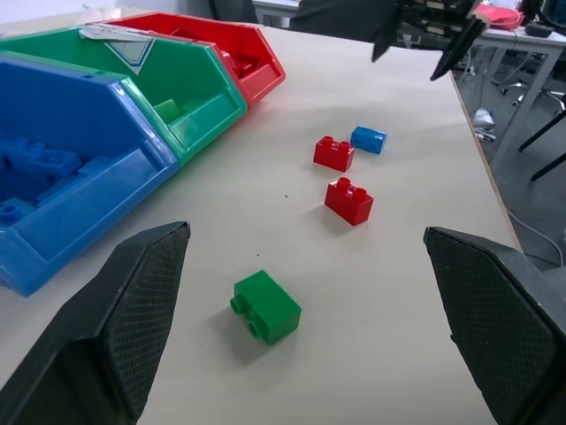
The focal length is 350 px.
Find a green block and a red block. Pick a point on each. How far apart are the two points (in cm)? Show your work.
Green block: at (271, 313), depth ≈ 15.9 cm
Red block: at (347, 199), depth ≈ 23.7 cm
Gap in the image plane ≈ 7.4 cm
Depth gap = 23.7 − 15.9 = 7.8 cm
Distance = √(gap in the image plane² + depth gap²) = √(7.4² + 7.8²) = 10.8 cm
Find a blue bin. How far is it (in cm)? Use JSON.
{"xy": [83, 155], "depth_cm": 24.2}
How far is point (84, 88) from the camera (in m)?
0.212
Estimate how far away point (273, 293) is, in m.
0.167
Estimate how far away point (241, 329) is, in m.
0.168
